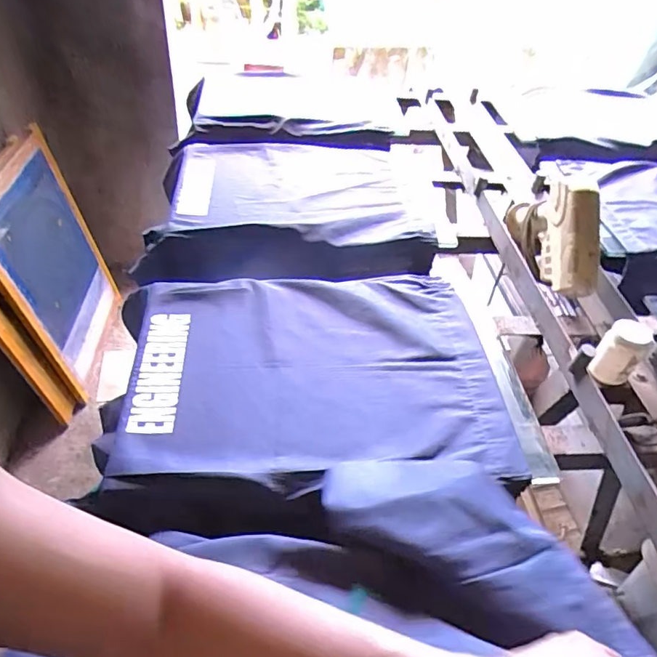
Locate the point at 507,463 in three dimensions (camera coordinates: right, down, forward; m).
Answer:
(0.248, 0.187, 0.710)

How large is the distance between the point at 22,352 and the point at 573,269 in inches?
58.35

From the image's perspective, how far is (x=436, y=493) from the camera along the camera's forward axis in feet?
1.817

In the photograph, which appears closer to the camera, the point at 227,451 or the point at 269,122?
the point at 227,451

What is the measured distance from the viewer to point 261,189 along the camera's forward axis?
1.206 metres

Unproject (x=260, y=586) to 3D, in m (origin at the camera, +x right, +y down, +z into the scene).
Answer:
(-0.049, 0.184, 0.363)

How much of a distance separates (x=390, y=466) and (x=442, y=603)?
17.1cm

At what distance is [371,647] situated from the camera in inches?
13.57

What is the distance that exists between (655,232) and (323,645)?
124.3cm

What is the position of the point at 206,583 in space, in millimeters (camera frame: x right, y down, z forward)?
(-84, 175, 349)

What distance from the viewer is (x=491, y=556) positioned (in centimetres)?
50.5

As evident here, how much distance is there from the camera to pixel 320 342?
0.844 meters

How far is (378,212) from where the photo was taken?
116.7 cm

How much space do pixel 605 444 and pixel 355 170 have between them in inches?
33.24

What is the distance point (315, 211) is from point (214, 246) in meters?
0.237

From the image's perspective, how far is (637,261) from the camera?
3.783 feet

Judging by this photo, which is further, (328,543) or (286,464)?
(286,464)

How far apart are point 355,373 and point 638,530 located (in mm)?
1044

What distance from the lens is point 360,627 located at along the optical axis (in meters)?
0.357

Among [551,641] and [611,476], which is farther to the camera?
[611,476]

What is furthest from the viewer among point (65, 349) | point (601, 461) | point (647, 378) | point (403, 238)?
point (65, 349)

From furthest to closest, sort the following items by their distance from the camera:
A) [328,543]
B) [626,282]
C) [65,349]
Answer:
[65,349], [626,282], [328,543]

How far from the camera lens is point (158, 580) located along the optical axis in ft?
1.102
